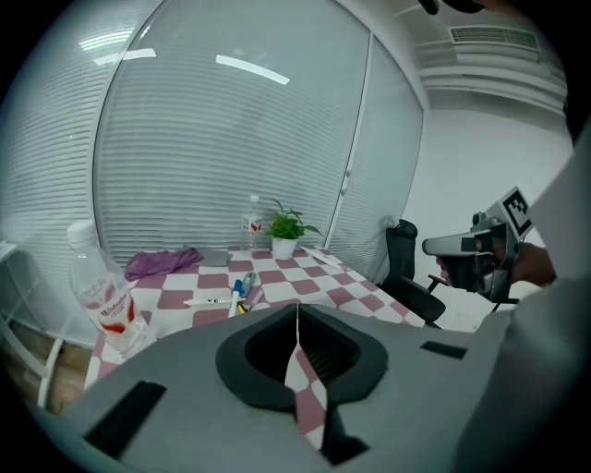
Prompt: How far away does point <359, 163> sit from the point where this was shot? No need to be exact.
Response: 76 cm

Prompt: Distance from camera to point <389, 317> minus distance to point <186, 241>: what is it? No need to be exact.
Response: -13 cm

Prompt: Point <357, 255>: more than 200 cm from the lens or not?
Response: no

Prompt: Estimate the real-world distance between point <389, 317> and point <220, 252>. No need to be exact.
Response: 62 cm

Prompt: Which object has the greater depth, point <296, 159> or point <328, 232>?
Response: point <328, 232>

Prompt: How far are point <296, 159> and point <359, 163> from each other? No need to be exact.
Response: 44 cm

